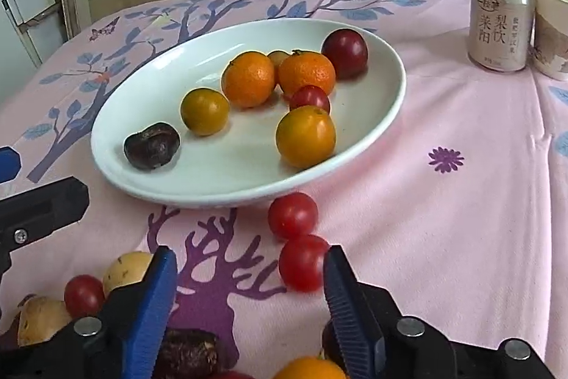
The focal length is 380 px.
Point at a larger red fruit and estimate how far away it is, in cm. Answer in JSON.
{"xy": [345, 46], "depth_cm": 29.0}
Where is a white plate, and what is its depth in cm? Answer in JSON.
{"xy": [230, 166], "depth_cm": 26.3}
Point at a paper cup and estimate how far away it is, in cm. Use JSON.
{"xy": [559, 37], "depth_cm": 23.6}
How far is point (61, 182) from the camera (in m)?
0.134
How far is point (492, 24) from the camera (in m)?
0.267
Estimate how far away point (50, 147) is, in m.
0.355
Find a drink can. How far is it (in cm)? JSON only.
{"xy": [501, 18], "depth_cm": 25.8}
